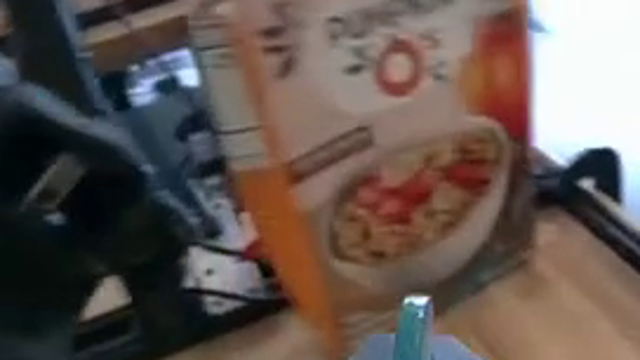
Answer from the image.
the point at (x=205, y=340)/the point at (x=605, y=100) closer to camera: The point at (x=205, y=340).
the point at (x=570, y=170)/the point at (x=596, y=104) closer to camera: The point at (x=570, y=170).
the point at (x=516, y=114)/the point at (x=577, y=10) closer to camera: The point at (x=516, y=114).
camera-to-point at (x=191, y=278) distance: 28.2 in.
